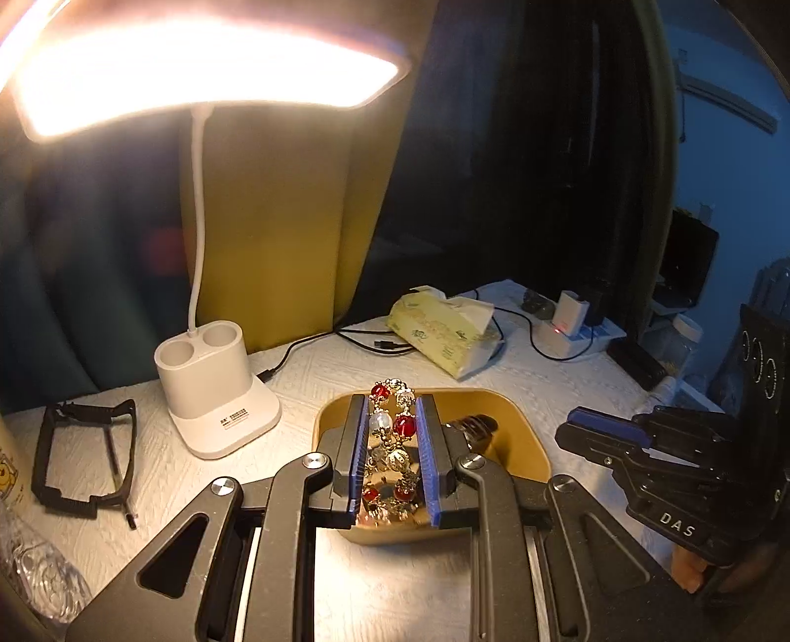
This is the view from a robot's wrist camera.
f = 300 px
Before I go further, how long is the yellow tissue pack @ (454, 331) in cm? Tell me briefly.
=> I make the yellow tissue pack @ (454, 331) about 12.7 centimeters.
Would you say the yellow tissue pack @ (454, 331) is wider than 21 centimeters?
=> no
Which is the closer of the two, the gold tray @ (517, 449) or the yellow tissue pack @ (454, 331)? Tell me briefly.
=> Closer: the gold tray
